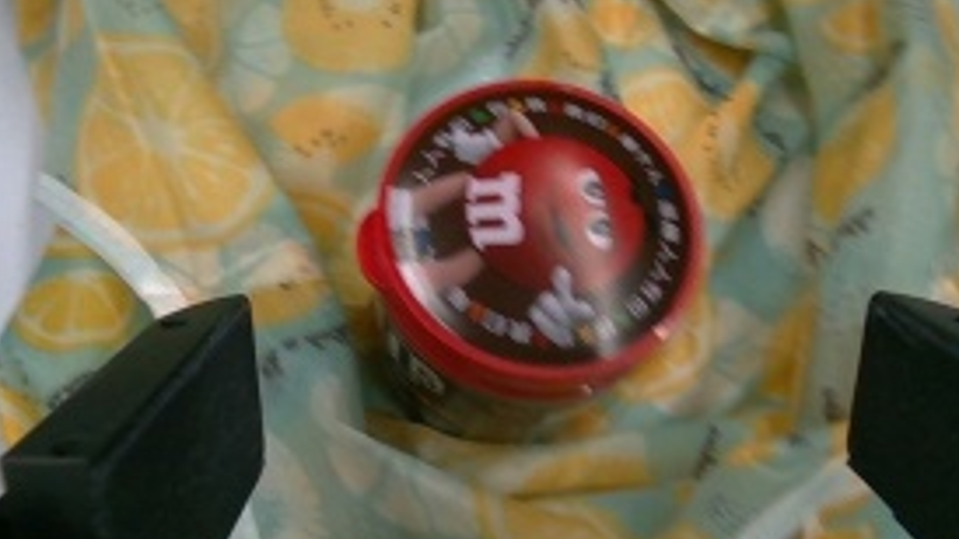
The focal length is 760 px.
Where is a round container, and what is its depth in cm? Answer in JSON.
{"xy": [530, 236], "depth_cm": 14.1}
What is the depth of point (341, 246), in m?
0.204
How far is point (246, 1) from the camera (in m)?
0.215
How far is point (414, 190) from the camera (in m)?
0.143
